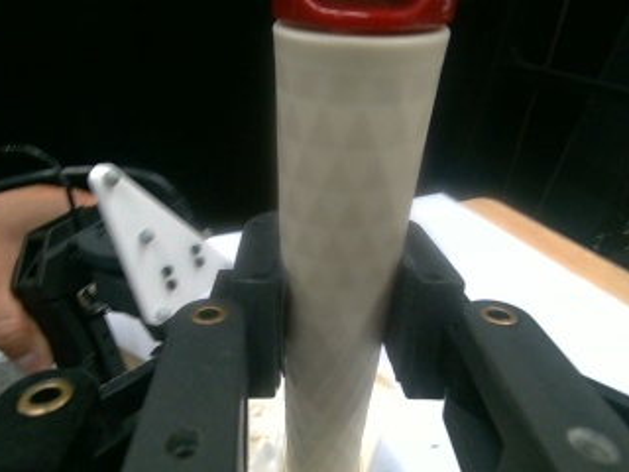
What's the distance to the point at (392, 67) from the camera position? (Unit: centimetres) 6.1
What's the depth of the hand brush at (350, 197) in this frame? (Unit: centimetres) 7.1
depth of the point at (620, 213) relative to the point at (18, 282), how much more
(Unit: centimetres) 142.7
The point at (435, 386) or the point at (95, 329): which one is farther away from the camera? point at (95, 329)
